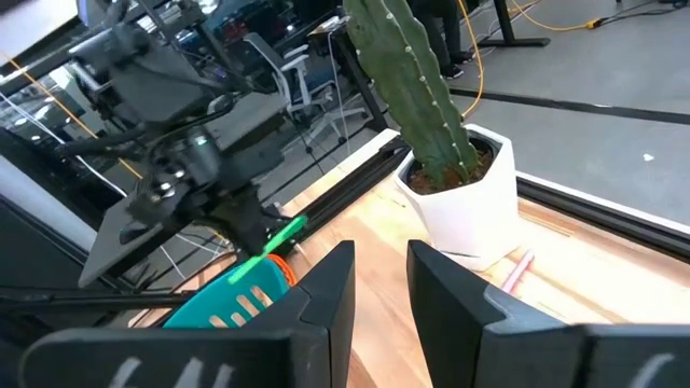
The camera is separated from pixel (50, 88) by 111.0 inches.
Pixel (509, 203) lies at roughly 16.2 inches from the camera.
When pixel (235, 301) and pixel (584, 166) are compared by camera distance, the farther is pixel (584, 166).
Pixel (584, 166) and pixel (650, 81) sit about 28.5 inches from each other.
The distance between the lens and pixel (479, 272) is 17.7 inches.
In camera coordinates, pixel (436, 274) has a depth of 3.2 inches.
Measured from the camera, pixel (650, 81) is 72.4 inches away.
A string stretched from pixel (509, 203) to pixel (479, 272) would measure 4.0 inches.
